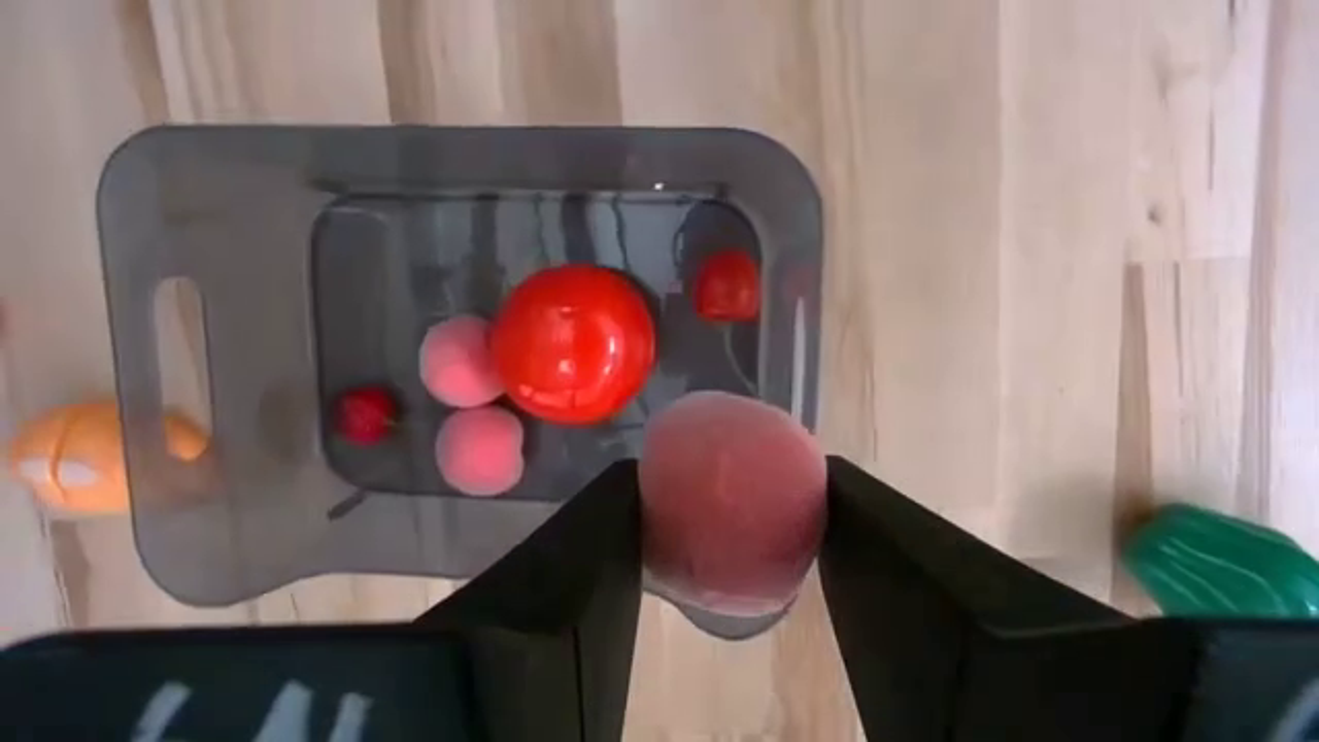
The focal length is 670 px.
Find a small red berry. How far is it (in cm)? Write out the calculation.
Position in the image: (367, 409)
Edges: (336, 416), (396, 416)
Span in the image = 396 − 336 = 60 px
Actual span ≈ 2.2 cm
Depth = focal length × actual span ÷ span in the image = 670 × 2.2 ÷ 60 = 24.6 cm
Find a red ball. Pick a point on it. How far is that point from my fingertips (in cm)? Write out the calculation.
Where the fingertips would meet: at (738, 488), depth ≈ 10.9 cm
Red ball: at (573, 328), depth ≈ 21.1 cm
Forward = object depth − fingertip depth = 21.1 − 10.9 = 10.2 cm
Right of the fingertips ≈ -4.2 cm
Down from the fingertips ≈ -3.3 cm
Straight-line distance = √(forward² + right² + down²) = √(10.2² + (-4.2)² + (-3.3)²) = 11.5 cm
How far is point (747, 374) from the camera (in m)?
0.255
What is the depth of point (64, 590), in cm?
29.0
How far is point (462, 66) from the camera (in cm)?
24.6
